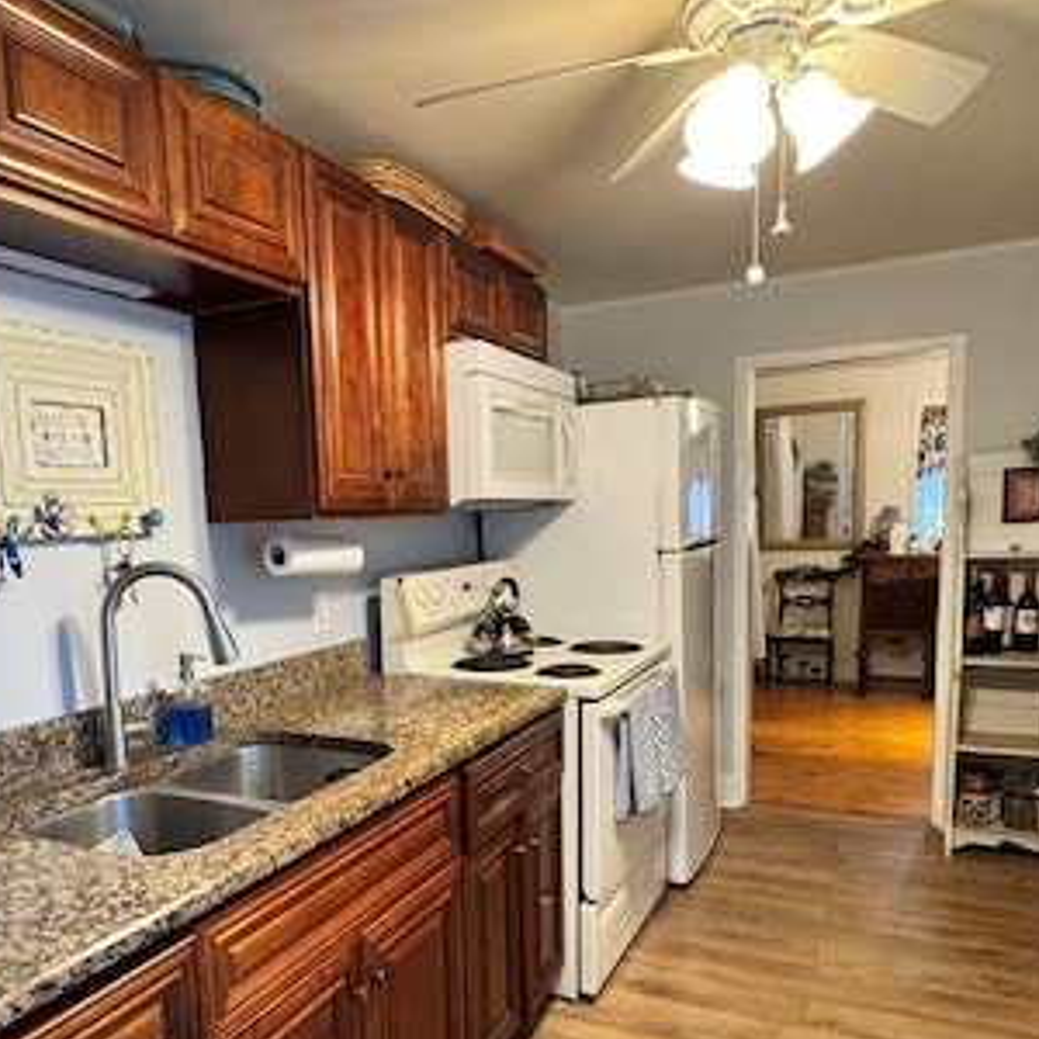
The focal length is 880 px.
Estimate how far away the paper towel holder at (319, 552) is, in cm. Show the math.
Edges: (260, 554), (365, 558)
Real span ≈ 25.3 cm
Apparent span = √((365 − 260)² + (558 − 554)²) = 105 px
Depth = focal length × real span / apparent span = 880 × 25.3 / 105 = 212.0 cm
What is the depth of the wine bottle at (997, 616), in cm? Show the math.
Edges: (997, 571), (994, 651)
Real span ≈ 30.5 cm
Apparent span = √((997 − 994)² + (651 − 571)²) = 80 px
Depth = focal length × real span / apparent span = 880 × 30.5 / 80 = 335.5 cm
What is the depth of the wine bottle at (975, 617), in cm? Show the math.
Edges: (973, 568), (979, 655)
Real span ≈ 33.3 cm
Apparent span = √((979 − 973)² + (655 − 568)²) = 87 px
Depth = focal length × real span / apparent span = 880 × 33.3 / 87 = 336.8 cm
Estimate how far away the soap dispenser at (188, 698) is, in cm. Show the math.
Edges: (184, 653), (184, 749)
Real span ≈ 20.4 cm
Apparent span = 749 − 653 = 96 px
Depth = focal length × real span / apparent span = 880 × 20.4 / 96 = 187.0 cm
